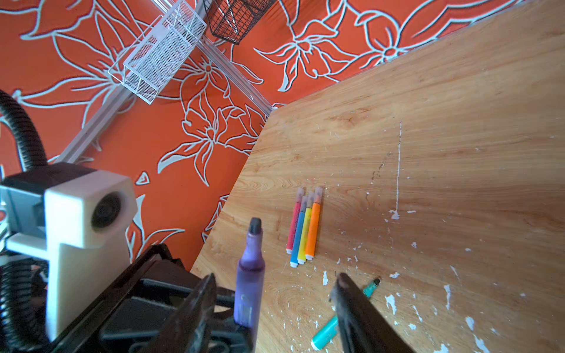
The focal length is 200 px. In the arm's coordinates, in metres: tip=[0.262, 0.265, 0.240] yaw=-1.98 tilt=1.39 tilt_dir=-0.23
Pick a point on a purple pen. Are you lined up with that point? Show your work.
Purple pen: at (249, 275)
Where the gripper would land if lowered straight down: (428, 349)
Offset right in the image ≈ -0.012 m
Offset up in the image ≈ 0.005 m
Image right, in the arm's axes = (cos(yaw), sin(yaw)) = (cos(-1.98), sin(-1.98)) = (-0.398, -0.917)
Image up, in the arm's axes = (-sin(yaw), cos(yaw)) = (0.917, -0.398)
Move = offset right * image right + offset up * image up = -0.012 * (-0.398, -0.917) + 0.005 * (0.917, -0.398) = (0.009, 0.009) m
New position = tip + move = (0.262, 0.265) + (0.009, 0.009) = (0.271, 0.274) m
Distance to move = sqrt(0.009^2 + 0.009^2) = 0.013 m
Lined up (within 0.02 m)? 0.013 < 0.02, so yes
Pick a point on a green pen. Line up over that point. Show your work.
Green pen: at (325, 331)
Where the gripper would land if lowered straight down: (428, 349)
Offset right in the image ≈ -0.108 m
Offset up in the image ≈ 0.027 m
Image right, in the arm's axes = (cos(yaw), sin(yaw)) = (cos(-1.98), sin(-1.98)) = (-0.398, -0.917)
Image up, in the arm's axes = (-sin(yaw), cos(yaw)) = (0.917, -0.398)
Move = offset right * image right + offset up * image up = -0.108 * (-0.398, -0.917) + 0.027 * (0.917, -0.398) = (0.068, 0.088) m
New position = tip + move = (0.262, 0.265) + (0.068, 0.088) = (0.330, 0.353) m
Distance to move = sqrt(0.068^2 + 0.088^2) = 0.111 m
Lined up before moving (within 0.02 m)? 0.111 >= 0.02, so no
